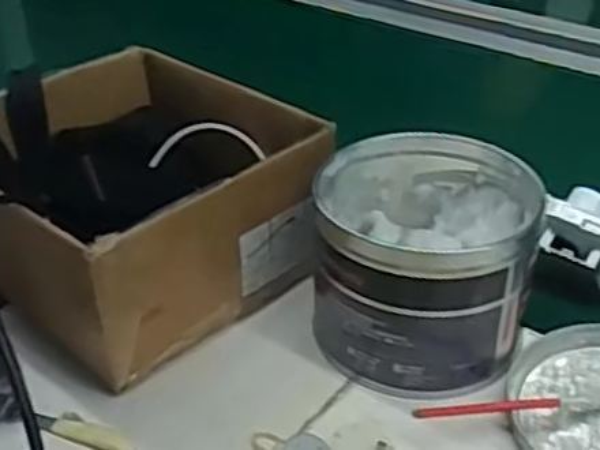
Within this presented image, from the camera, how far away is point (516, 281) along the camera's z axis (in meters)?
0.45

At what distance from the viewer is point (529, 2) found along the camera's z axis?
5.171ft

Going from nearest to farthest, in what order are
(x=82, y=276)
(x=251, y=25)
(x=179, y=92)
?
1. (x=82, y=276)
2. (x=179, y=92)
3. (x=251, y=25)

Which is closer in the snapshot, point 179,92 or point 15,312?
point 15,312

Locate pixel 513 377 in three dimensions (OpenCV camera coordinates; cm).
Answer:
(12.1, 8.7, 47.7)

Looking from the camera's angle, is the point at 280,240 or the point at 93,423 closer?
the point at 93,423

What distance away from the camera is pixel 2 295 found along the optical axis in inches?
20.75

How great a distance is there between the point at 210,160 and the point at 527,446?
291mm

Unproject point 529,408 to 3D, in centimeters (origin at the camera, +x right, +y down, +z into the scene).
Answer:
(12.5, 10.0, 45.6)

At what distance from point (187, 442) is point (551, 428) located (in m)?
0.20

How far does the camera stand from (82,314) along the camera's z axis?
0.45 metres

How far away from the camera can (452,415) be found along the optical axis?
0.44 metres

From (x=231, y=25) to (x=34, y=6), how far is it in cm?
49.7

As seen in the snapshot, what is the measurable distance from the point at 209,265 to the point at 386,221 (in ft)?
0.42

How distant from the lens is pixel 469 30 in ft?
3.22

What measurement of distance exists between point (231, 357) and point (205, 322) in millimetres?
26

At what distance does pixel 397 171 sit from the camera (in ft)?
1.77

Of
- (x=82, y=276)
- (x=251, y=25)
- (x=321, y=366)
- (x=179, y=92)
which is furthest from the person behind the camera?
(x=251, y=25)

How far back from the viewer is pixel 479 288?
0.44m

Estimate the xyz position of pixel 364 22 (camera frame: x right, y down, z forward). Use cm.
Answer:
(7.8, -24.4, 100.4)

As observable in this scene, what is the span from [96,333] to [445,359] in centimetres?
19.4

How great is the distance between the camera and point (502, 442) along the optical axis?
44.6 cm

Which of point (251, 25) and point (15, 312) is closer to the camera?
point (15, 312)
